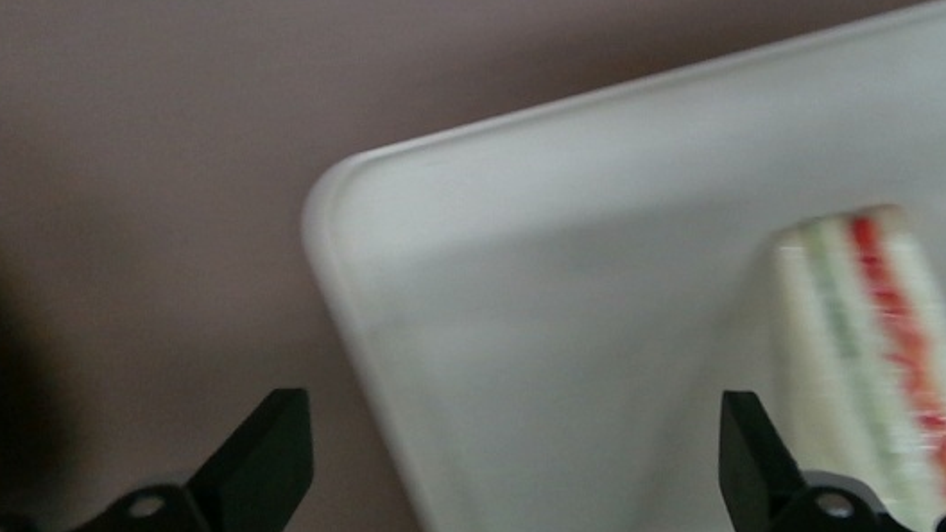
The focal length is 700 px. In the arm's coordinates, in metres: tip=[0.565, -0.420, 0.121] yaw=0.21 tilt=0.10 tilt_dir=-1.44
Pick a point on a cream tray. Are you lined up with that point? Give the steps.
Cream tray: at (568, 257)
Spot straight below the gripper: (543, 226)
Offset right in the image ≈ 0.009 m
Offset up in the image ≈ -0.013 m
Image right, in the arm's axes = (cos(yaw), sin(yaw)) = (cos(0.21), sin(0.21)) = (0.978, 0.208)
Image up, in the arm's axes = (-sin(yaw), cos(yaw)) = (-0.208, 0.978)
Move = offset right × image right + offset up × image up = 0.009 × (0.978, 0.208) + (-0.013) × (-0.208, 0.978) = (0.012, -0.011) m
Target = tip + move = (0.565, -0.420) + (0.012, -0.011) = (0.577, -0.431) m
Length of the move = √(0.012² + (-0.011)²) = 0.016 m
Lined up (within 0.02 m)? 0.016 < 0.02, so yes
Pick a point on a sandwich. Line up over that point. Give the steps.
Sandwich: at (889, 364)
Spot straight below the gripper: (543, 226)
Offset right in the image ≈ 0.114 m
Offset up in the image ≈ -0.025 m
Image right, in the arm's axes = (cos(yaw), sin(yaw)) = (cos(0.21), sin(0.21)) = (0.978, 0.208)
Image up, in the arm's axes = (-sin(yaw), cos(yaw)) = (-0.208, 0.978)
Move = offset right × image right + offset up × image up = 0.114 × (0.978, 0.208) + (-0.025) × (-0.208, 0.978) = (0.117, -0.001) m
Target = tip + move = (0.565, -0.420) + (0.117, -0.001) = (0.682, -0.421) m
Length of the move = √(0.117² + (-0.001)²) = 0.117 m
Lined up already (within 0.02 m)? 0.117 ≥ 0.02, so no
